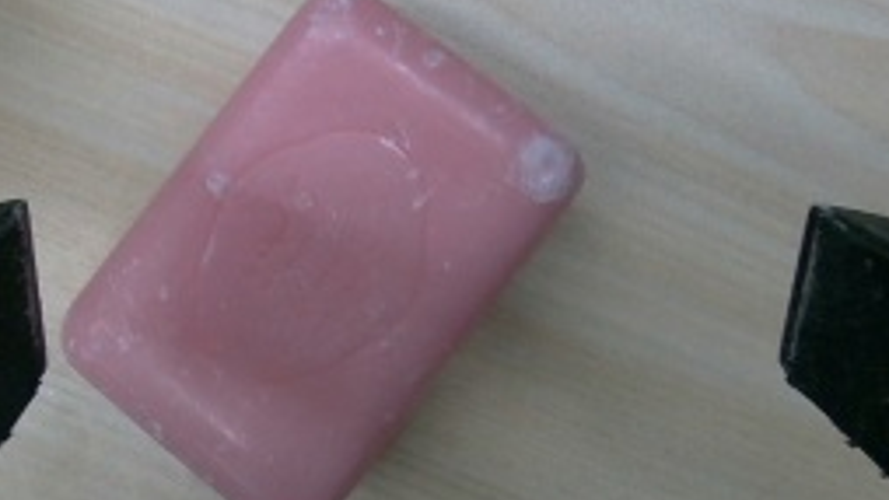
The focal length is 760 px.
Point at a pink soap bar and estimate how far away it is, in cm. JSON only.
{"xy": [365, 194], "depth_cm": 11.4}
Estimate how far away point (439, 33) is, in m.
0.14
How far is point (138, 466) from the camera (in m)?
0.14
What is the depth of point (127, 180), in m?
0.15
